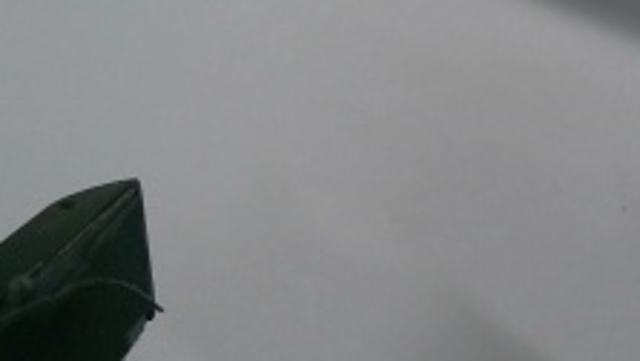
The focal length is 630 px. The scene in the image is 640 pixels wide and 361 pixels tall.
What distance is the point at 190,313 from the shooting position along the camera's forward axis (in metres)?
0.16

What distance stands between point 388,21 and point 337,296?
0.320ft

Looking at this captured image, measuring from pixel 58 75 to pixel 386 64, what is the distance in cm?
11.0

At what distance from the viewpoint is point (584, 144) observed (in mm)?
169

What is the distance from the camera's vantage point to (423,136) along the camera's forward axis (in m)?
0.18

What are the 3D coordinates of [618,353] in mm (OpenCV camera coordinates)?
(69, 40, 138)

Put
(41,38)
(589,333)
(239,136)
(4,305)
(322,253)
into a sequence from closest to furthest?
(4,305) → (589,333) → (322,253) → (239,136) → (41,38)

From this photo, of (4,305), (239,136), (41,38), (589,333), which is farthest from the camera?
(41,38)

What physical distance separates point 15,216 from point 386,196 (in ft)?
0.35

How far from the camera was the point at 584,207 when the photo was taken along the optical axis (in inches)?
6.25

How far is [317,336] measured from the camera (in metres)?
0.15

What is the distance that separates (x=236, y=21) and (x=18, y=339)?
0.17 metres

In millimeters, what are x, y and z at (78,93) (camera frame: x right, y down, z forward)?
(-78, -29, 212)

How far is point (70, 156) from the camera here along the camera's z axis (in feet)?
0.65

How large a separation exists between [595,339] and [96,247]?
114 mm

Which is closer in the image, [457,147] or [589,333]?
[589,333]

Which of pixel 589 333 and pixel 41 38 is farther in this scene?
pixel 41 38

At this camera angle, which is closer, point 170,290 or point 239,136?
point 170,290

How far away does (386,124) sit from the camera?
18.4 cm

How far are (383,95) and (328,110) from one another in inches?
0.68

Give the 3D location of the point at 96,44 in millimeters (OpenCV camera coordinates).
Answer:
(-77, -47, 223)

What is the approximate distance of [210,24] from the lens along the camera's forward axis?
220 millimetres

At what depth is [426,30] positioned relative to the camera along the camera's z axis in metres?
0.20
